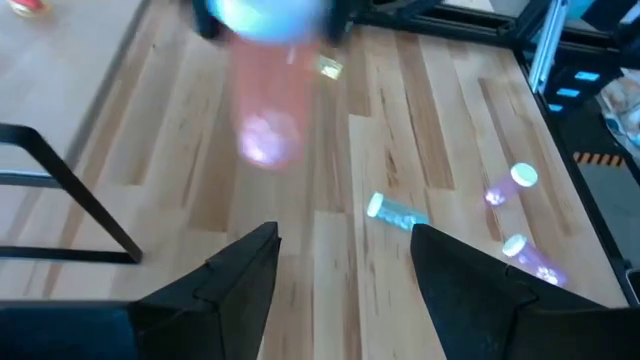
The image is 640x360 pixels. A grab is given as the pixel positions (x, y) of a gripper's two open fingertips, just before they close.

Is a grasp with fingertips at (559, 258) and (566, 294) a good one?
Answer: No

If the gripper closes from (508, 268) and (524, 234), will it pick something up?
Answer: Yes

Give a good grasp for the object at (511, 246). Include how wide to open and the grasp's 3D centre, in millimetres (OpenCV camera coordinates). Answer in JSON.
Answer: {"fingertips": [[526, 283], [531, 235]], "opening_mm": 62, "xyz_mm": [231, 85, 358]}

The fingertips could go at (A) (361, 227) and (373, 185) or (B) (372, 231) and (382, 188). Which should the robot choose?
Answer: B

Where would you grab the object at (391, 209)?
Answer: [[392, 189], [415, 242]]

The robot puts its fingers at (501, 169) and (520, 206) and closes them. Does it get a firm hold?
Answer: Yes

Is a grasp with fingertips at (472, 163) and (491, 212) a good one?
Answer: No

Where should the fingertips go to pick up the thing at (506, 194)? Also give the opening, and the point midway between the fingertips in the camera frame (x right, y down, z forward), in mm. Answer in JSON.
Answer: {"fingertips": [[492, 171], [522, 203]], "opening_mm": 47, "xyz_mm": [215, 6, 373]}

